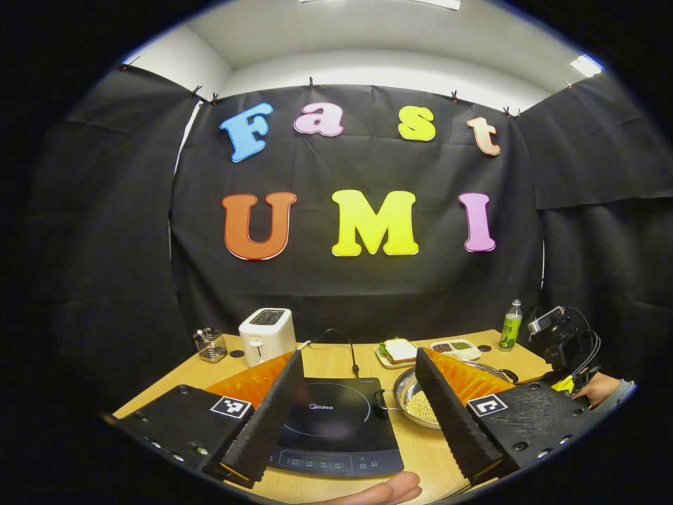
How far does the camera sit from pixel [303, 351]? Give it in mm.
697mm

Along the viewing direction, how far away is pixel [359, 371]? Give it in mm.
554mm

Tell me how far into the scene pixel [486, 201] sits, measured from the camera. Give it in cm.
80.5cm

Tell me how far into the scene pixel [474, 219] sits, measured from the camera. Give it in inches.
31.9in

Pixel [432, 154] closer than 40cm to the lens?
no

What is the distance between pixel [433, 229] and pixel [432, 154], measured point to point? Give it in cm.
39.7cm

